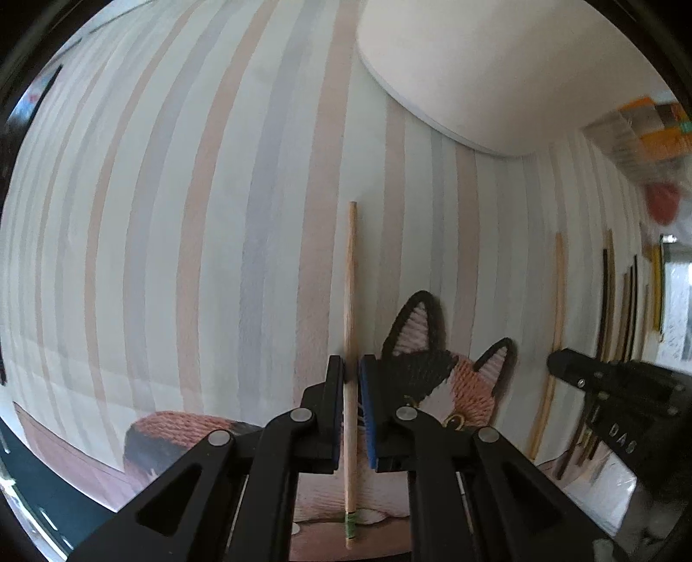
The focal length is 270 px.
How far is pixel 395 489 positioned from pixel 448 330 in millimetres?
103

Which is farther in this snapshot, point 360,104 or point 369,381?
point 360,104

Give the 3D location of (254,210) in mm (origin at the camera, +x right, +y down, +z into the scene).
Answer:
(-44, -37, 113)

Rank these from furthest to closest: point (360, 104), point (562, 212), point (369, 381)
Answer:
point (562, 212) → point (360, 104) → point (369, 381)

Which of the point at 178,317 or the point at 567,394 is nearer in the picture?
the point at 178,317

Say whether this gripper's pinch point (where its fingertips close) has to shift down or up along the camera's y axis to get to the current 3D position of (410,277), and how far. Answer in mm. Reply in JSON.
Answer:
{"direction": "up", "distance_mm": 42}

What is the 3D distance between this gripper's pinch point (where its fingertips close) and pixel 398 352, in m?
0.02

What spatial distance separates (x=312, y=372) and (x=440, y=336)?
65mm

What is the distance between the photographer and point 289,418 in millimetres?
71

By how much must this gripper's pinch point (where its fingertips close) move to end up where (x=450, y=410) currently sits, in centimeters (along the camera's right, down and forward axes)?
(5.6, 3.2, 0.2)

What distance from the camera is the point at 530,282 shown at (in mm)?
137

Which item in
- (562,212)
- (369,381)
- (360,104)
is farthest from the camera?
(562,212)

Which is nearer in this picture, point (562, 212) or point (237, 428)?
point (237, 428)

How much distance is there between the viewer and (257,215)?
4.46 inches

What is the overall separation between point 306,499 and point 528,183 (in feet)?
0.79

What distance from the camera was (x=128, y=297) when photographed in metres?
0.10

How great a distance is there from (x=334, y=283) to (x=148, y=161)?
0.408 feet

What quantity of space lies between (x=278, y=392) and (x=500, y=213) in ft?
0.50

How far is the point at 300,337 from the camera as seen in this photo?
0.389ft

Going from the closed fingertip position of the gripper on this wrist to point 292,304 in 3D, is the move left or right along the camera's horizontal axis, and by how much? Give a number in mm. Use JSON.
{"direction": "left", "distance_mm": 26}

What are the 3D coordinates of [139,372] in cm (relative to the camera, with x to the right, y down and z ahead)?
(-11.4, 4.3, 10.6)

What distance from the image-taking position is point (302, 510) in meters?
0.12

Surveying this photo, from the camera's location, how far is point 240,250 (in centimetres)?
11.3

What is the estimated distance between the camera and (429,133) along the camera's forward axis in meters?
0.12

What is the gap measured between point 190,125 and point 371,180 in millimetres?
104

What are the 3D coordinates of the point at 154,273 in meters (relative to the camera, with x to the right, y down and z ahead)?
(-0.097, -0.009, 0.106)

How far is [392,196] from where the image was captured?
0.12 m
